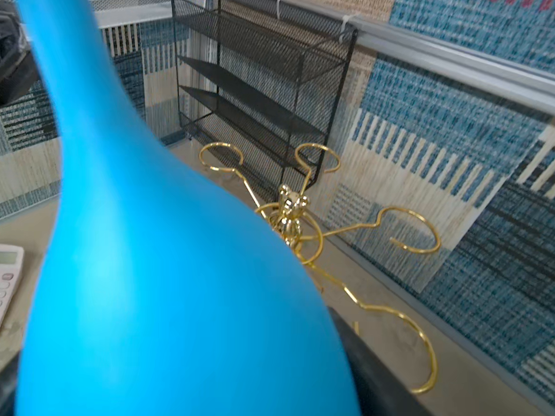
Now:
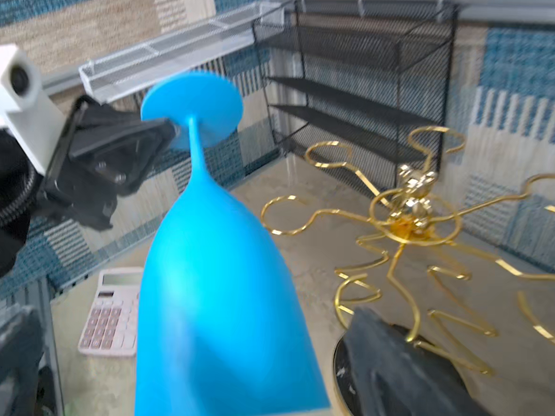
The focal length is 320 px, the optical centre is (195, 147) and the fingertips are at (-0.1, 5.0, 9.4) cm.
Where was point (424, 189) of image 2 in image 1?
[297, 211]
